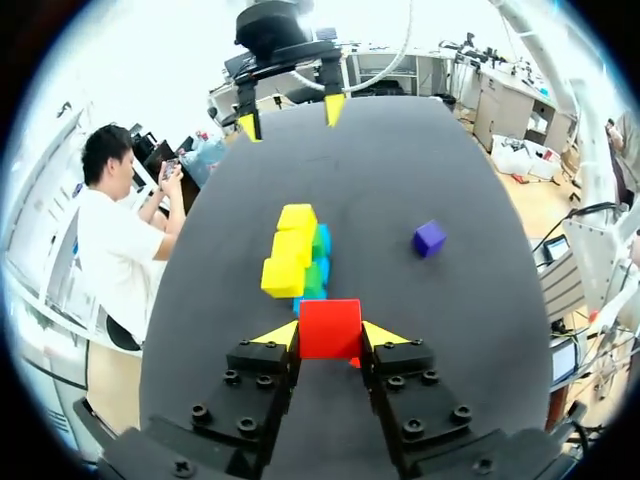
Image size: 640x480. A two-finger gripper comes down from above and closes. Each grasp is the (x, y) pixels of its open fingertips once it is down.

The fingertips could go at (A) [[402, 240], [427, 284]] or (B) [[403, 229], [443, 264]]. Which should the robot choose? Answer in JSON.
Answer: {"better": "B", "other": "slips"}

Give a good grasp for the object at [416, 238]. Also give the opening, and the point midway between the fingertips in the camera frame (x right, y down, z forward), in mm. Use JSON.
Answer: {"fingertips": [[412, 224], [446, 261]], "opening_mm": 73, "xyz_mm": [135, -3, 264]}

